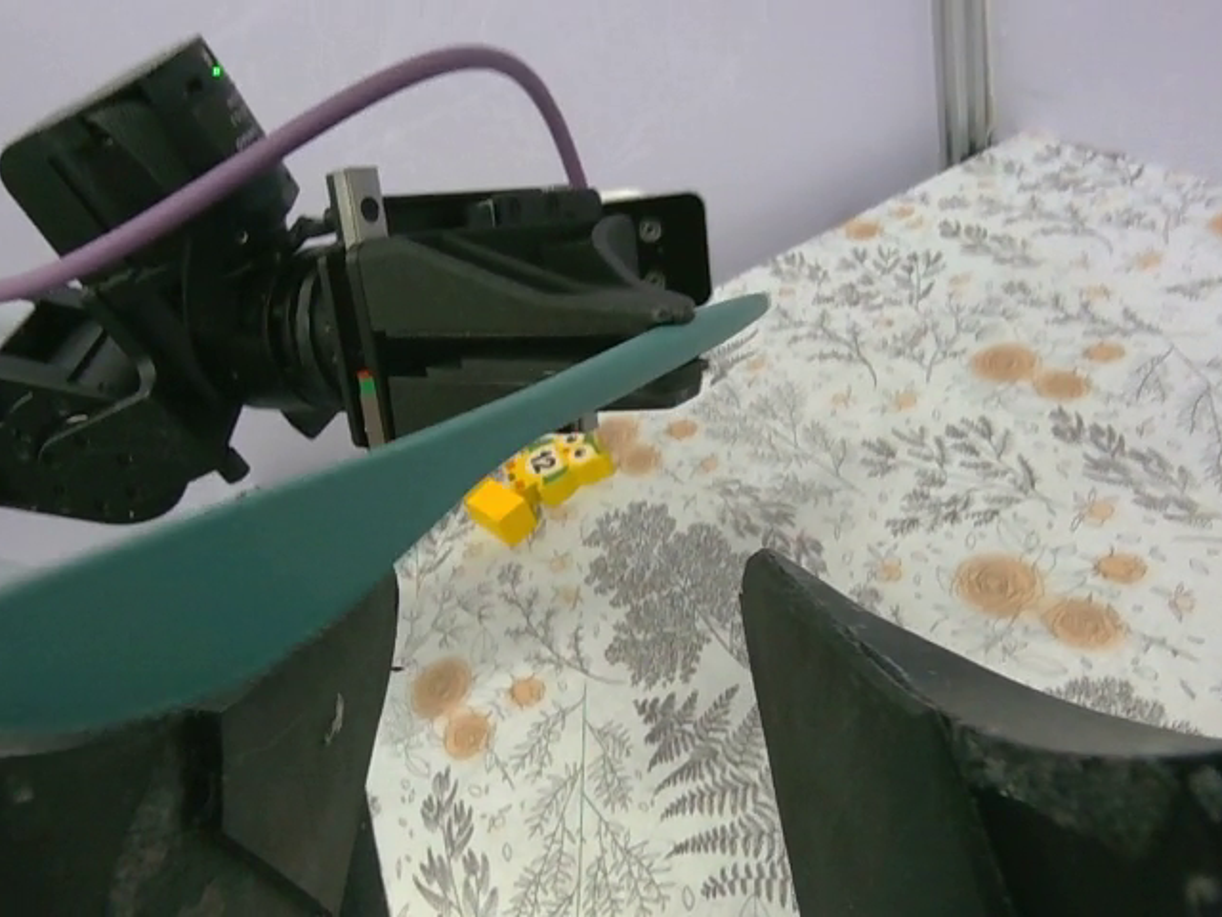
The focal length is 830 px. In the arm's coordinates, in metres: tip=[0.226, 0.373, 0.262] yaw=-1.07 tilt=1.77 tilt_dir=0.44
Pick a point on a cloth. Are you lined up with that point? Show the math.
Cloth: pixel (1032, 419)
Where the gripper would land if lowered vertically: below the picture
Gap right in the picture ≈ 0.199 m
Gap up in the picture ≈ 0.293 m
Picture right, in the arm's axes = (cos(yaw), sin(yaw)) = (cos(-1.07), sin(-1.07)) = (0.480, -0.877)
Picture up, in the arm's axes = (-sin(yaw), cos(yaw)) = (0.877, 0.480)
Move = gap right · picture right + gap up · picture up = 0.199 · (0.480, -0.877) + 0.293 · (0.877, 0.480) = (0.352, -0.034) m
New position = tip + move = (0.226, 0.373) + (0.352, -0.034) = (0.578, 0.339) m
Length of the move = √(0.352² + (-0.034)²) = 0.354 m
Lined up (within 0.02 m)? 0.354 ≥ 0.02, so no
